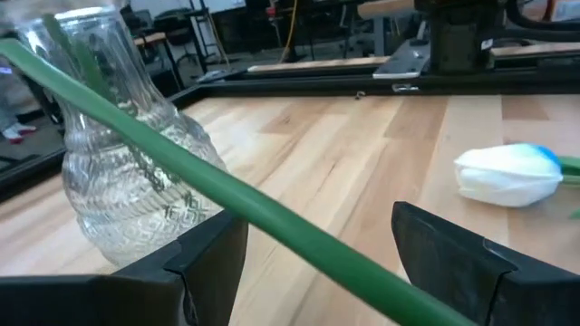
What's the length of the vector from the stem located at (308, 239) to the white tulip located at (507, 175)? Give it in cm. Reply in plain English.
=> About 14.1 cm apart.
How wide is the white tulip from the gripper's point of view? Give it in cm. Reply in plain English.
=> 3.2 cm or so.
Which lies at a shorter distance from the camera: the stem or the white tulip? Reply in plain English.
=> That would be the stem.
